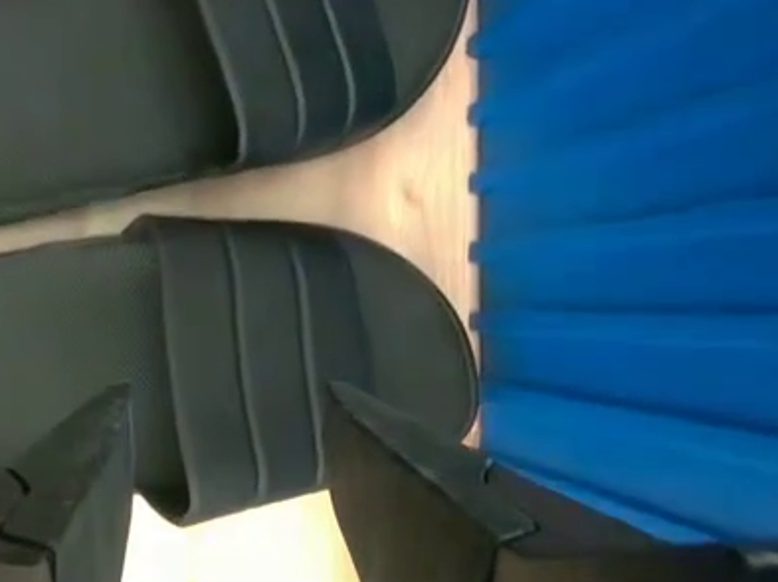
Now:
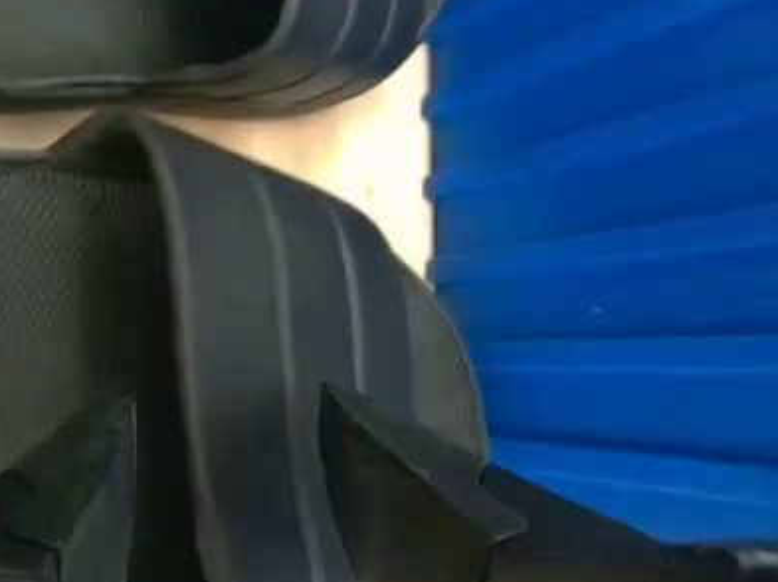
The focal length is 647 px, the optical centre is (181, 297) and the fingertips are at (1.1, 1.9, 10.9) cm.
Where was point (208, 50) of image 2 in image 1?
[222, 151]
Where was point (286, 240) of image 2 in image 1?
[243, 279]
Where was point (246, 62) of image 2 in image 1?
[239, 163]
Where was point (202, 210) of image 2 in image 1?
[185, 269]
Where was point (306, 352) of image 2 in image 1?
[258, 352]
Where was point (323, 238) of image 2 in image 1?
[288, 266]
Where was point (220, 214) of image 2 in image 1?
[199, 268]
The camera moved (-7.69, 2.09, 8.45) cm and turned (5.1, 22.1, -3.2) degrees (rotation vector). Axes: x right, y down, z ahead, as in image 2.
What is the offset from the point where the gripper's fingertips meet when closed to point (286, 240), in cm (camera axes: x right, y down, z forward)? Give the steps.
Same point in image 1: (243, 279)
Lens distortion: small
Without the rotation = (243, 279) rotated by (-5.1, -22.1, 3.2) degrees = (-13, 334)
Parallax in x = -13 - 286 = -299 px
Pixels from centre = -13 - 181 = -194 px
Depth = (focal length * move right - pixels from centre * move ahead) / parallax = (647 * (-7.69) - (-194) * 8.45) / (-299) = (-4975.43 - (-1639.3)) / (-299) = -3336.13 / (-299) = 11.2 cm
Right of the camera = (x - centre x) * depth / focal length = (286 - 181) * 11.2 / 647 = 1.8 cm
Down from the camera = (y - centre y) * depth / focal length = (240 - 297) * 11.2 / 647 = -1.0 cm
Offset = (right, down, depth) - fingertips = (1.8, -1.0, 11.2) - (1.1, 1.9, 10.9) = (0.7, -2.9, 0.3) cm
Is that point where the fingertips would close? no
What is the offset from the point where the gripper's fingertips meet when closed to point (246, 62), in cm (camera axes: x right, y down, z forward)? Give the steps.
Same point in image 1: (239, 163)
Lens distortion: small
Without the rotation = (239, 163) rotated by (-5.1, -22.1, 3.2) degrees = (-9, 215)
Parallax in x = -9 - 246 = -255 px
Pixels from centre = -9 - 181 = -190 px
Depth = (focal length * move right - pixels from centre * move ahead) / parallax = (647 * (-7.69) - (-190) * 8.45) / (-255) = (-4975.43 - (-1605.5)) / (-255) = -3369.93 / (-255) = 13.2 cm
Right of the camera = (x - centre x) * depth / focal length = (246 - 181) * 13.2 / 647 = 1.3 cm
Down from the camera = (y - centre y) * depth / focal length = (62 - 297) * 13.2 / 647 = -4.8 cm
Offset = (right, down, depth) - fingertips = (1.3, -4.8, 13.2) - (1.1, 1.9, 10.9) = (0.2, -6.7, 2.3) cm
Is that point where the fingertips would close? no
